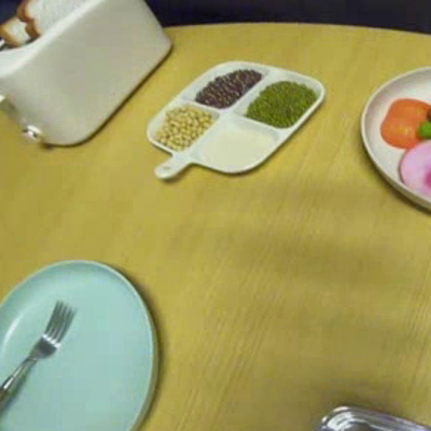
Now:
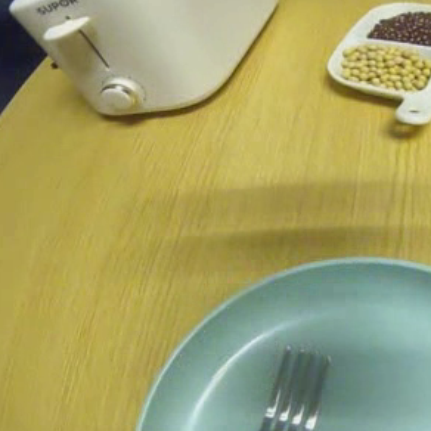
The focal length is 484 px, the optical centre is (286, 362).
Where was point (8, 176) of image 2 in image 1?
out of view
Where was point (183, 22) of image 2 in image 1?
[60, 99]
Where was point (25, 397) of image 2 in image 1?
out of view
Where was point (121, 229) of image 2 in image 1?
[18, 223]
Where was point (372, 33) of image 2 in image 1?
[200, 91]
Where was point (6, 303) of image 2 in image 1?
out of view
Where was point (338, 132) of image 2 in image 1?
[140, 170]
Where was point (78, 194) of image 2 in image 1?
[7, 194]
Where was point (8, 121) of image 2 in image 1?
out of view
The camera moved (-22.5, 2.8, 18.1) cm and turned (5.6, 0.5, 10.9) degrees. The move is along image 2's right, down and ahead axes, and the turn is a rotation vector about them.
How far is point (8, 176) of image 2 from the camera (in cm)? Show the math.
Same point in image 1: out of view, so can't triangulate
Depth by eye ≈ 36.3 cm
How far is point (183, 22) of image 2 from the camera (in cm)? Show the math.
Same point in image 1: (60, 99)
Lens distortion: too large to triangulate
Depth by eye ≈ 24.3 cm
